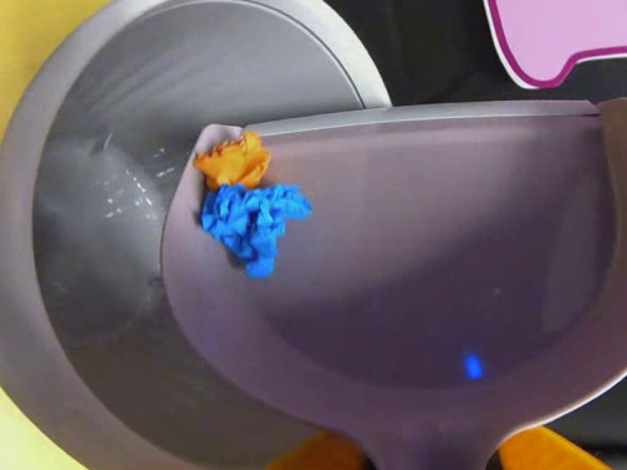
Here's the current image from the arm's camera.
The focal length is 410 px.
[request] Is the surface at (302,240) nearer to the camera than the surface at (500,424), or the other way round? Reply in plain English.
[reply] That's the surface at (500,424).
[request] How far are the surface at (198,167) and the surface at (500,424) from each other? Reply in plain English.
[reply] About 0.16 m.
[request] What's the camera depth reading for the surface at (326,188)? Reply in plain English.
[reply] It's 0.17 m away.
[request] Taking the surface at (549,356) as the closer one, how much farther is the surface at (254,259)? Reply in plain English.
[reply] The surface at (254,259) sits 0.05 m further back.
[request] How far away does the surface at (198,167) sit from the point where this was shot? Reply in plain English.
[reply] The surface at (198,167) sits about 0.17 m away.
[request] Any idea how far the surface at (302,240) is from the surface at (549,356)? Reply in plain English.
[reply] 0.11 m or so.
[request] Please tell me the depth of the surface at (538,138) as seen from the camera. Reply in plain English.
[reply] The surface at (538,138) sits about 0.14 m away.
